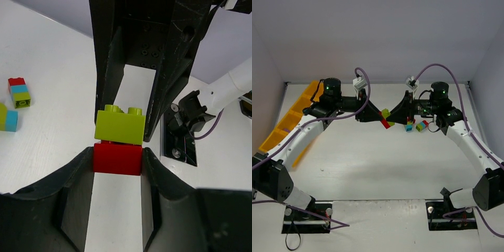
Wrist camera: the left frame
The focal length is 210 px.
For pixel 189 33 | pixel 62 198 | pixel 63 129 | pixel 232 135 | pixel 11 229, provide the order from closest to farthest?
pixel 11 229 → pixel 62 198 → pixel 189 33 → pixel 63 129 → pixel 232 135

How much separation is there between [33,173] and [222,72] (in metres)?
0.74

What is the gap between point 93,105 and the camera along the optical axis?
1.756 ft

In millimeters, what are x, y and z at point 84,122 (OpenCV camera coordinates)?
(-100, -8, 500)

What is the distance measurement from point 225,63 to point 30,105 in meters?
0.68

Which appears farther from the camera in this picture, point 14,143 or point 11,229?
point 14,143

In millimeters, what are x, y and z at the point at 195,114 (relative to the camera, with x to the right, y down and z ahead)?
(168, -28, 499)

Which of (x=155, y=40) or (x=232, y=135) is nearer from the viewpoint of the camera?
(x=155, y=40)

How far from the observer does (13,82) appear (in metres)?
0.43

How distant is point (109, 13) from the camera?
0.449 feet

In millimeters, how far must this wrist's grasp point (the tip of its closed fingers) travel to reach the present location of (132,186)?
349

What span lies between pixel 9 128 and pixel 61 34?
0.35 m

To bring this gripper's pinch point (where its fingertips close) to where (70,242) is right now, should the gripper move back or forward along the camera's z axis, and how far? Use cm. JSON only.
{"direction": "back", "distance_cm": 6.8}

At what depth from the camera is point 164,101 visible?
5.91 inches

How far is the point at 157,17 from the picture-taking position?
155 mm

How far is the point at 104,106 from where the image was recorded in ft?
0.52

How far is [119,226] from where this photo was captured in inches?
16.48

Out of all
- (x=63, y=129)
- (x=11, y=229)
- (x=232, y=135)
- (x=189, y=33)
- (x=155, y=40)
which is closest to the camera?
(x=11, y=229)

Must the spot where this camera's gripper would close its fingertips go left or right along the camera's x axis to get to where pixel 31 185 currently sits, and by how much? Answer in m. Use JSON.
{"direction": "left", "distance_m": 0.030}

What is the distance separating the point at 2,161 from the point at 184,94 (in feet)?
1.96

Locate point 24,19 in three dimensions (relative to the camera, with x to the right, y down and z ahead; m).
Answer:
(-0.286, -0.302, 0.575)

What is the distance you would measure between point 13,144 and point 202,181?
492mm

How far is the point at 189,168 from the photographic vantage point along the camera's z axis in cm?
58.2

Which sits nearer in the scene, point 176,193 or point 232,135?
point 176,193

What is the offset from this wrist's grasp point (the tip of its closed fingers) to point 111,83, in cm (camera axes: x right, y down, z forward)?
(-0.4, -5.3, 1.4)

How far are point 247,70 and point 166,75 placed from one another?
1.211ft

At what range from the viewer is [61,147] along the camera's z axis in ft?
1.45
